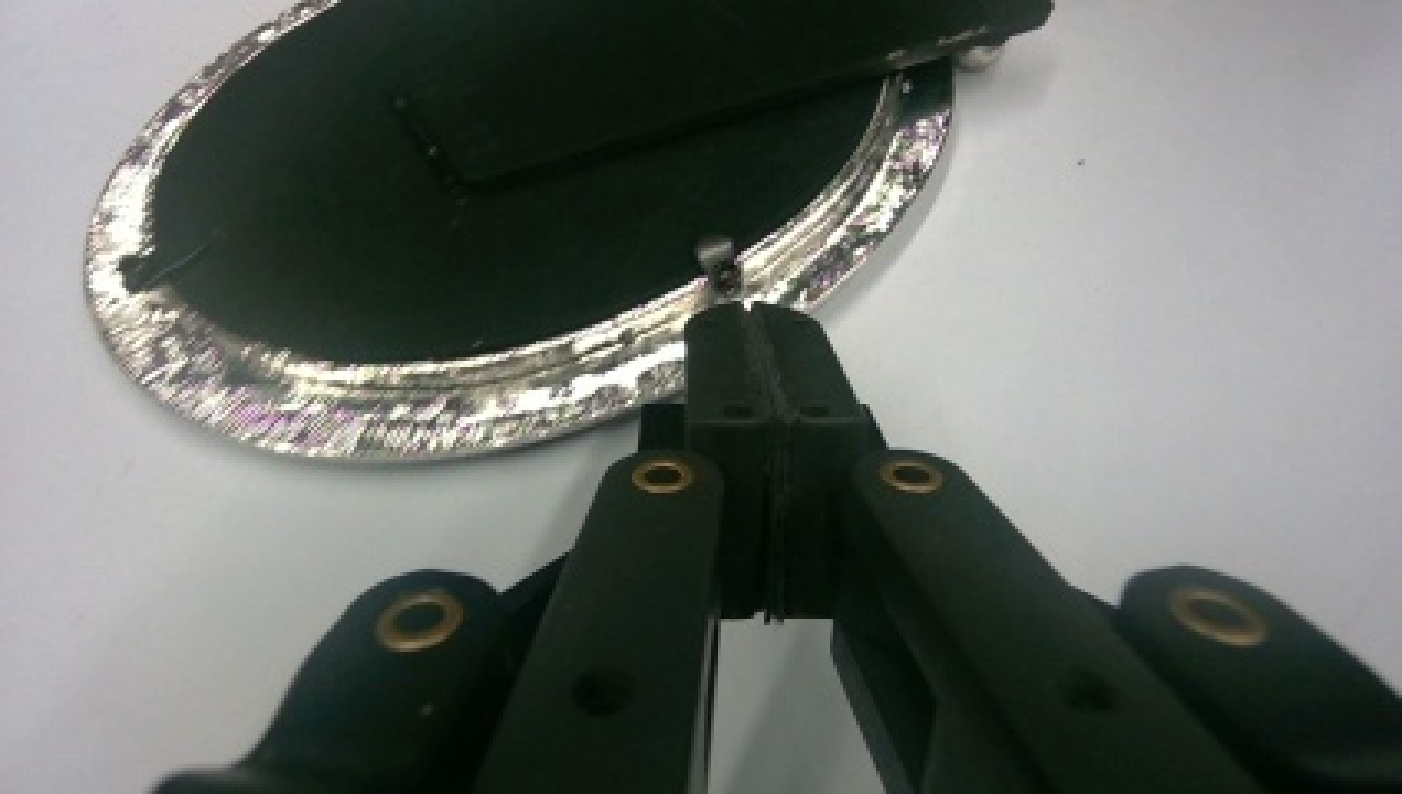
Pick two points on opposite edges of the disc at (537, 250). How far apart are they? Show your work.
Actual size ≈ 14.1 cm
Edges: (102, 204), (838, 282)
Size in pixels = √((838 − 102)² + (282 − 204)²) = 740 px
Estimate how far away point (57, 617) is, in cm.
10.4
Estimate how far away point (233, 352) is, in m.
0.12
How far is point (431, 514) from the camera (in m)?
0.11
